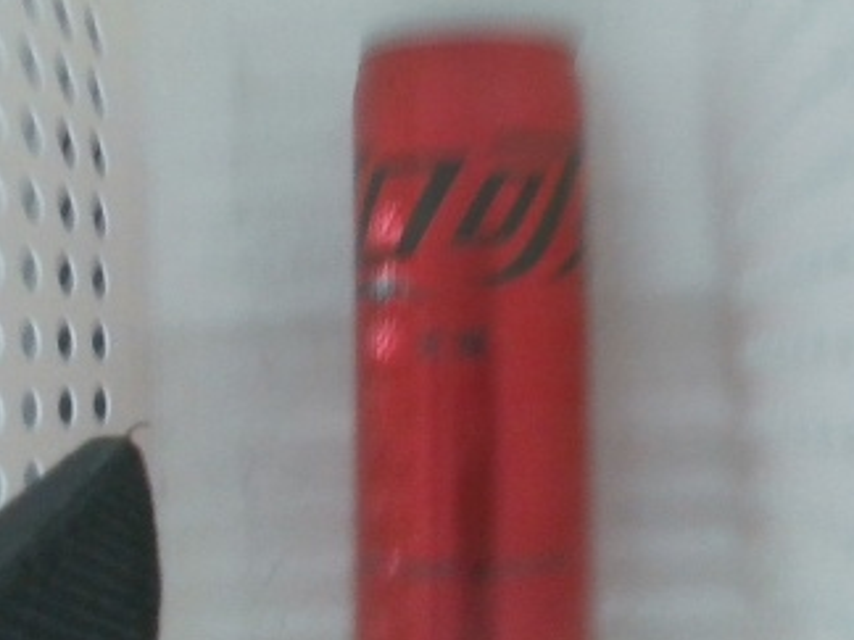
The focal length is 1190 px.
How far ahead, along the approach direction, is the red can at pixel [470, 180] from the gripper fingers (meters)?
Approximately 0.126 meters.
